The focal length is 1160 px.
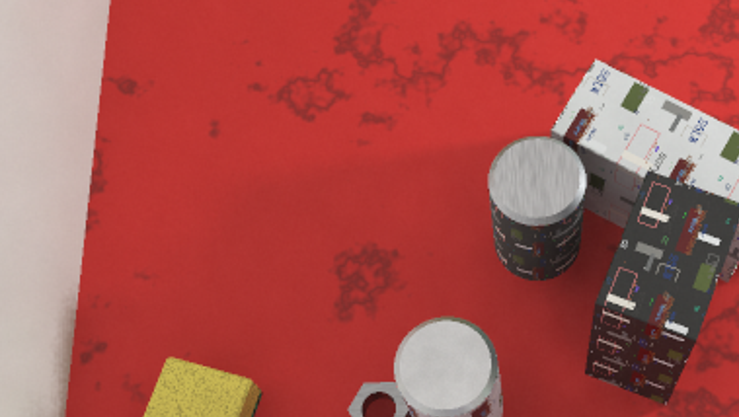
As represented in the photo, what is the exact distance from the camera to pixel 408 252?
89.2 centimetres

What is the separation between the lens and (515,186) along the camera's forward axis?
2.522 ft

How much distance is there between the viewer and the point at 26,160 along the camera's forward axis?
2.746 ft

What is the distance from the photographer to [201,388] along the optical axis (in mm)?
835

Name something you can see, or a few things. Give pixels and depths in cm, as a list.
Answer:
- box [665,143]: 78.3 cm

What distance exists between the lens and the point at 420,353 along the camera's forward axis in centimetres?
73.4

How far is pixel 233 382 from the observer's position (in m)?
0.833
